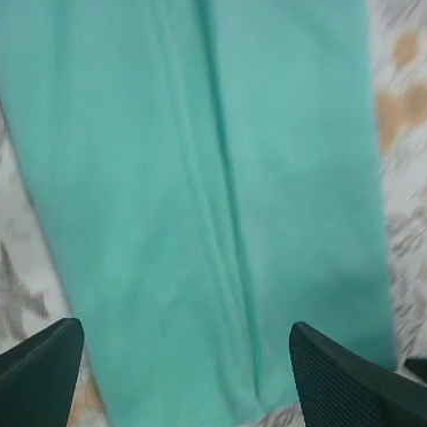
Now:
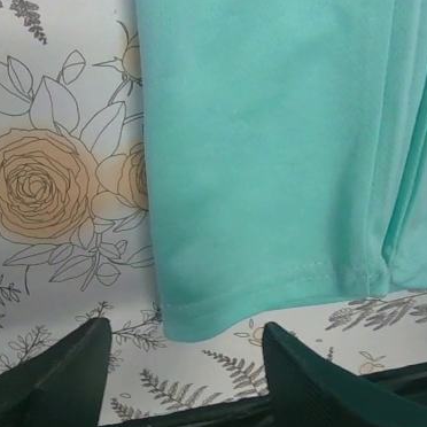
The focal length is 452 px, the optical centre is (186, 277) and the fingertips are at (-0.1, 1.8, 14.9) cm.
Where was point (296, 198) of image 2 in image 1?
[192, 377]
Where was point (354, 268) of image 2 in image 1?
[239, 407]
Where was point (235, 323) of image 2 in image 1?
out of view
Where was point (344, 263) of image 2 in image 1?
[233, 405]
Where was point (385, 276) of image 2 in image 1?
[258, 408]
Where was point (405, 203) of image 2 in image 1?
[257, 361]
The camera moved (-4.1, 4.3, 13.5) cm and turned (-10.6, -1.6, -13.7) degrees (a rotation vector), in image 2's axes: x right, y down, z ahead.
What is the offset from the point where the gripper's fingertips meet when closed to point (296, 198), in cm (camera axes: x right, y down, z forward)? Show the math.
Same point in image 1: (192, 377)
Lens distortion: small
Corrected for the turn = (192, 377) rotated by (10.6, 1.6, 13.7) degrees = (191, 293)
Parallax in x = 191 - 296 = -105 px
Pixels from centre = 191 - 186 = 5 px
Depth = (focal length * move right - pixels from centre * move ahead) / parallax = (452 * (-4.1) - 5 * 13.5) / (-105) = (-1853.2 - 67.5) / (-105) = -1920.7 / (-105) = 18.3 cm
Right of the camera = (x - centre x) * depth / focal length = (296 - 186) * 18.3 / 452 = 4.5 cm
Down from the camera = (y - centre y) * depth / focal length = (198 - 277) * 18.3 / 452 = -3.2 cm
Offset = (right, down, depth) - fingertips = (4.5, -3.2, 18.3) - (-0.1, 1.8, 14.9) = (4.6, -5.0, 3.4) cm
Between the fingers? no
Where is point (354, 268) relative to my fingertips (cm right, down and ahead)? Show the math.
Same point in image 1: (239, 407)
Lens distortion: small
Corrected for the turn = (239, 407) rotated by (10.6, 1.6, 13.7) degrees = (228, 331)
Parallax in x = 228 - 354 = -126 px
Pixels from centre = 228 - 186 = 42 px
Depth = (focal length * move right - pixels from centre * move ahead) / parallax = (452 * (-4.1) - 42 * 13.5) / (-126) = (-1853.2 - 567) / (-126) = -2420.2 / (-126) = 19.2 cm
Right of the camera = (x - centre x) * depth / focal length = (354 - 186) * 19.2 / 452 = 7.1 cm
Down from the camera = (y - centre y) * depth / focal length = (268 - 277) * 19.2 / 452 = -0.4 cm
Offset = (right, down, depth) - fingertips = (7.1, -0.4, 19.2) - (-0.1, 1.8, 14.9) = (7.2, -2.2, 4.3) cm
Between the fingers? no
